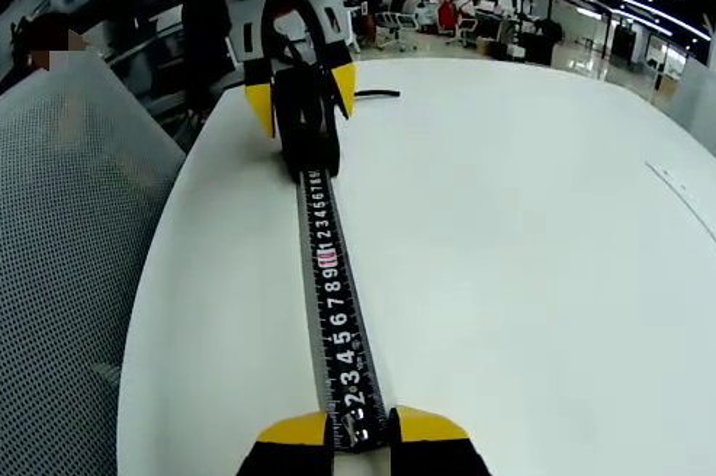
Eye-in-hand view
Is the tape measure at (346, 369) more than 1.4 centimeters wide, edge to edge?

yes

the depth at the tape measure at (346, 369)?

12.9 centimeters

